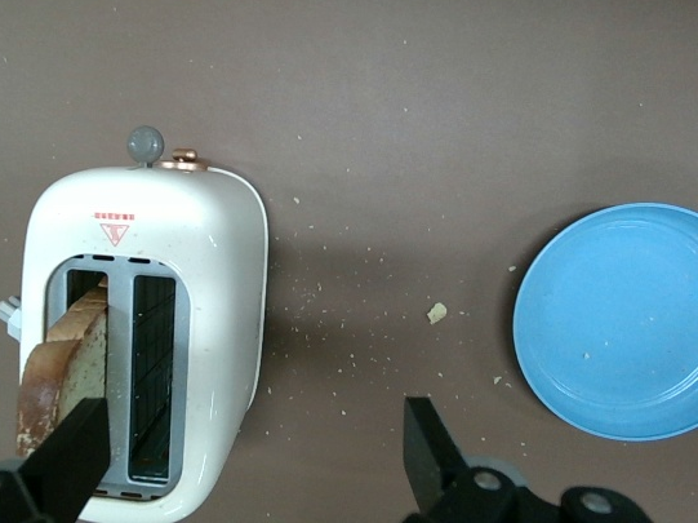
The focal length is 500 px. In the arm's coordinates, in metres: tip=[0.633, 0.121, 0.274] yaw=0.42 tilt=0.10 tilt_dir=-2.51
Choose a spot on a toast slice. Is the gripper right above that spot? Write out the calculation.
Toast slice: pixel (59, 362)
Where the gripper would land: (308, 254)
Gap right in the image ≈ -0.113 m
Gap up in the image ≈ -0.017 m
Image right, in the arm's axes = (cos(yaw), sin(yaw)) = (cos(0.42), sin(0.42)) = (0.913, 0.408)
Image up, in the arm's axes = (-sin(yaw), cos(yaw)) = (-0.408, 0.913)
Move = gap right × image right + gap up × image up = -0.113 × (0.913, 0.408) + (-0.017) × (-0.408, 0.913) = (-0.096, -0.062) m
Target = tip + move = (0.633, 0.121) + (-0.096, -0.062) = (0.537, 0.059) m
Length of the move = √((-0.096)² + (-0.062)²) = 0.114 m
Lined up (within 0.02 m)? 0.114 ≥ 0.02, so no
